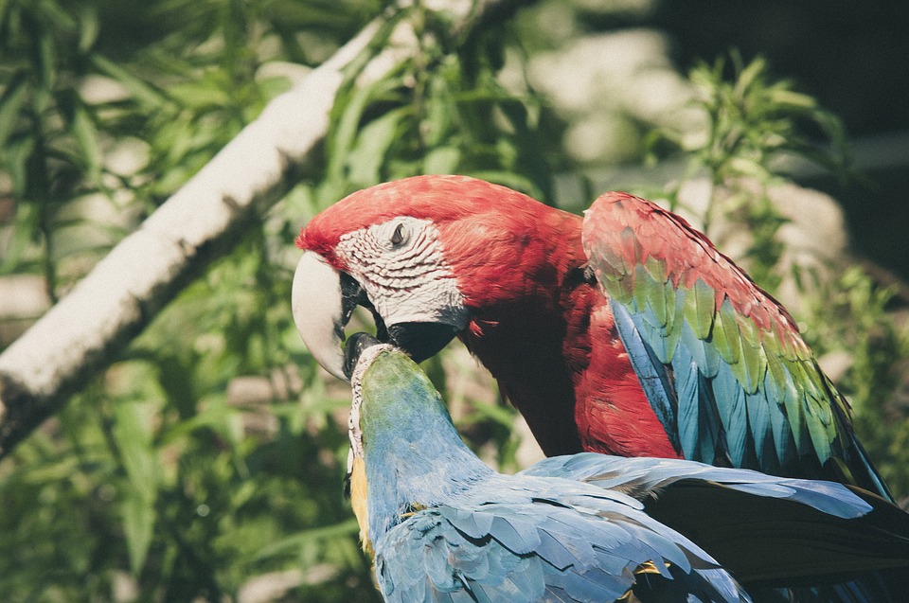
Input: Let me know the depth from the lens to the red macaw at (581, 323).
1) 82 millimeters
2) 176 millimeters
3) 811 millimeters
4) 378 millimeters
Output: 3) 811 millimeters
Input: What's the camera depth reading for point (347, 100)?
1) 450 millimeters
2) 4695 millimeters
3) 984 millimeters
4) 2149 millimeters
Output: 3) 984 millimeters
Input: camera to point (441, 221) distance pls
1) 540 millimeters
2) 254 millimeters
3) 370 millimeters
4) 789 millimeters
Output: 4) 789 millimeters
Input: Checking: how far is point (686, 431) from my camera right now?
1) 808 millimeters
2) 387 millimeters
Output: 1) 808 millimeters
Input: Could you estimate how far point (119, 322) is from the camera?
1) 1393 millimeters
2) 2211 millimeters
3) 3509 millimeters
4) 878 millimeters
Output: 4) 878 millimeters
